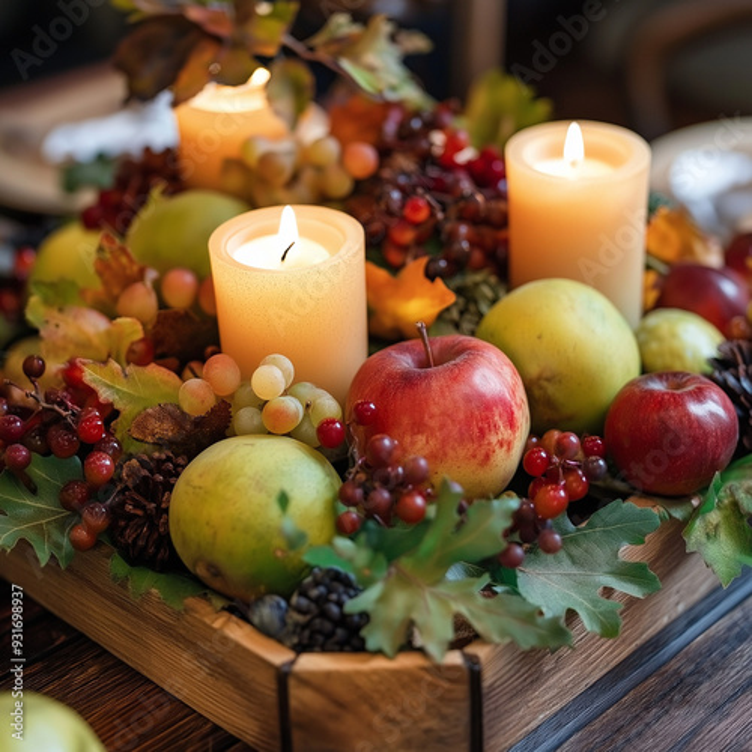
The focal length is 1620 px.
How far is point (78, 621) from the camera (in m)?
0.742
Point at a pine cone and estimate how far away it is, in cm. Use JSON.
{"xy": [146, 510], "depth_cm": 70.3}
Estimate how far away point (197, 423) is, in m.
0.725
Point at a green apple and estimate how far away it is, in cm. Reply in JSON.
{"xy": [251, 513], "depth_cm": 66.4}
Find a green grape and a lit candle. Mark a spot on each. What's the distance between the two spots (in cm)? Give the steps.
Green grape: at (221, 373), depth ≈ 72.8 cm
Lit candle: at (579, 208), depth ≈ 80.3 cm
Difference across the image ≈ 18.9 cm
Depth difference = 80.3 − 72.8 = 7.5 cm
Distance = √(difference across the image² + depth difference²) = √(18.9² + 7.5²) = 20.3 cm
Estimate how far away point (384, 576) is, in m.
0.647
